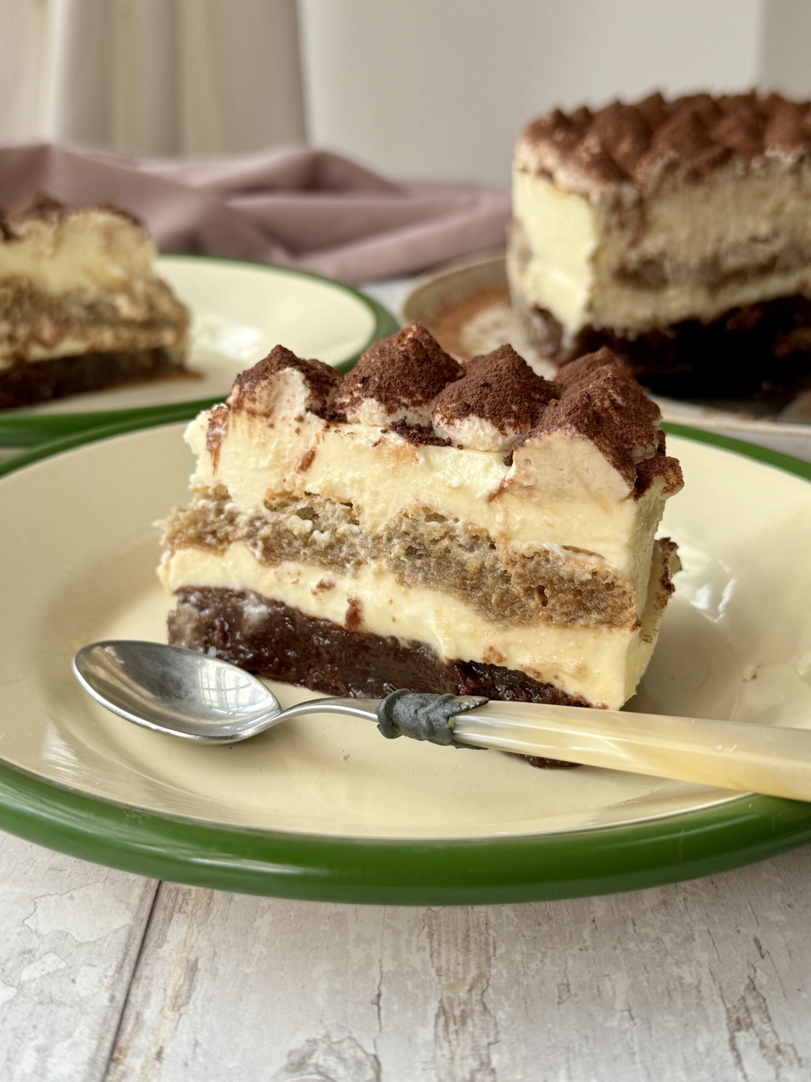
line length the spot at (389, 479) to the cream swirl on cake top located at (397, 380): 1.9cm
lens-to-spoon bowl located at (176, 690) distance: 34.1cm
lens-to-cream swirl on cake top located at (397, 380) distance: 34.3cm
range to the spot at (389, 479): 34.2cm
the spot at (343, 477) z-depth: 34.6cm
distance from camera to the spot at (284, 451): 35.0cm
